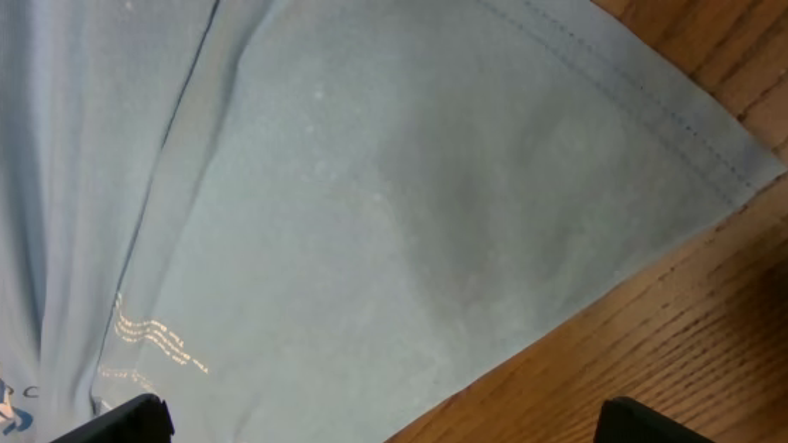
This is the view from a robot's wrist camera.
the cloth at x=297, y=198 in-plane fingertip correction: 1.4 inches left and 0.5 inches up.
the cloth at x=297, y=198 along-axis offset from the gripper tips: 4.4 inches.
